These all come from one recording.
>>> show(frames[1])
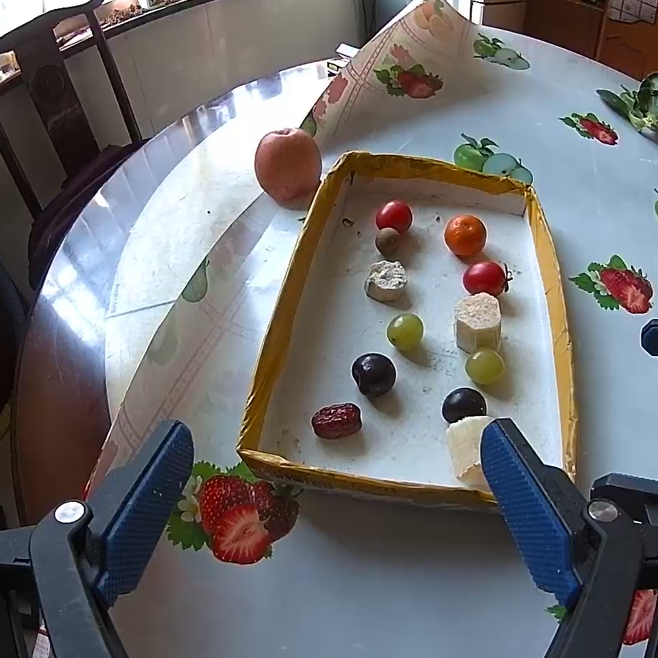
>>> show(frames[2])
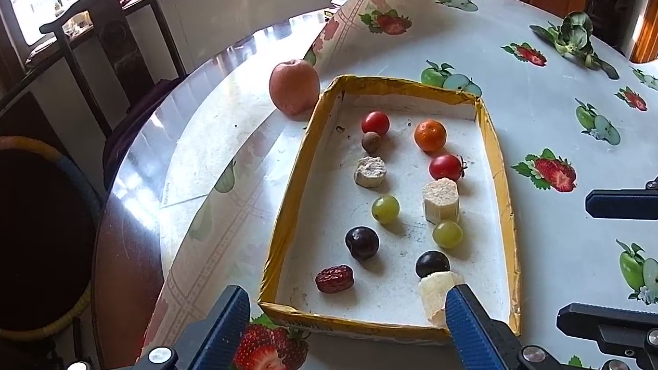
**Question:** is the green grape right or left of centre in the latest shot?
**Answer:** right

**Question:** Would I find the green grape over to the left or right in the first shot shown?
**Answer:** right

